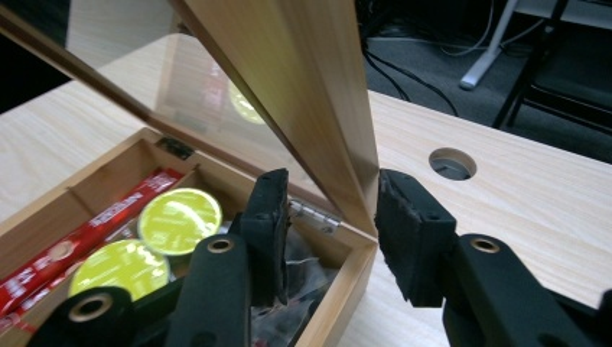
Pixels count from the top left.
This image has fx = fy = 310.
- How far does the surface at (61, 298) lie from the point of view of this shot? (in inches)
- Approximately 7.4 in.
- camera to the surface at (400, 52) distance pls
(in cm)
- Approximately 178.4 cm.
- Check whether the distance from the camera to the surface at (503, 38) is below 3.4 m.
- Yes.
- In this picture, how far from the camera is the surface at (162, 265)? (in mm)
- Approximately 199 mm.
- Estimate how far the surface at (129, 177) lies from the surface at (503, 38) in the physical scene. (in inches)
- Approximately 77.9 in.
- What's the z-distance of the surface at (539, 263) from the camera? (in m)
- Approximately 0.262 m.
